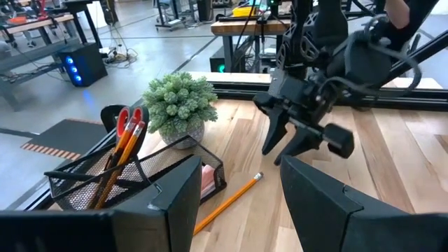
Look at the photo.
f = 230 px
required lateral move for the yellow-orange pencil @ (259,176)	Right
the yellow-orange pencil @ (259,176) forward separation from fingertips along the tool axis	237mm
